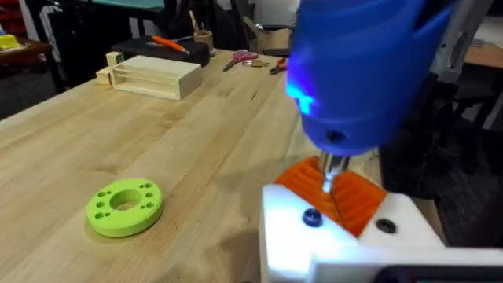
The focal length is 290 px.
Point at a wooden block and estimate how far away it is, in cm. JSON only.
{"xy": [159, 78], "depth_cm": 65.1}
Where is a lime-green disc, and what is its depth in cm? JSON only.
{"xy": [124, 207], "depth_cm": 37.1}
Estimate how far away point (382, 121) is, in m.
0.091
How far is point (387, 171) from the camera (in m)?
0.450
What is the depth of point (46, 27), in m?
2.235
